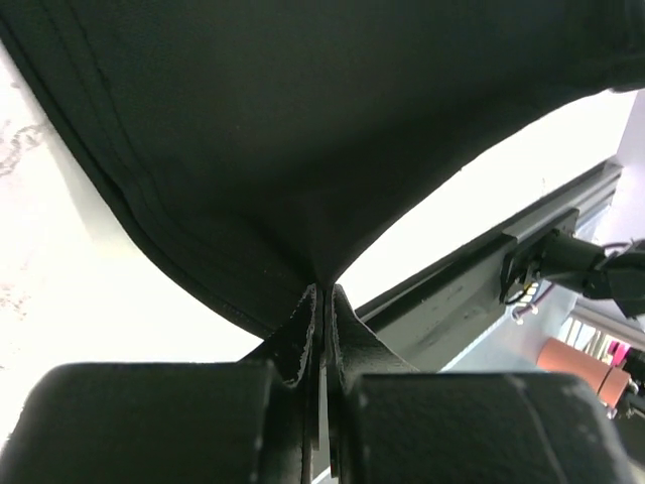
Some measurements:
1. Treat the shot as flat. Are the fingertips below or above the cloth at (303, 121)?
The fingertips appear below the cloth at (303, 121) in the shot.
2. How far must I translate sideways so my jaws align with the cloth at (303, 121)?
Estimate: 1.0 cm to the left.
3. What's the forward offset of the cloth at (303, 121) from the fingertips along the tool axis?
About 8.8 cm along the axis.
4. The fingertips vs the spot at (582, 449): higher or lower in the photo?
The fingertips are higher in the photo.
